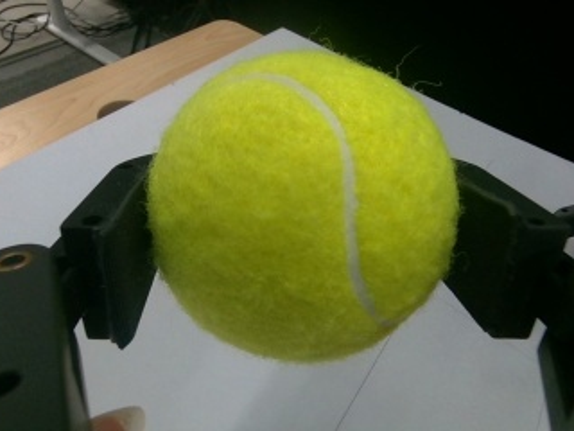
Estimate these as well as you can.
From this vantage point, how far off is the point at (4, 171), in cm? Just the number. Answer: 28.2
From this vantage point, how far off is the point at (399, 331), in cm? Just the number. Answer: 25.5
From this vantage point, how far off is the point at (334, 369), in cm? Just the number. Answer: 23.1
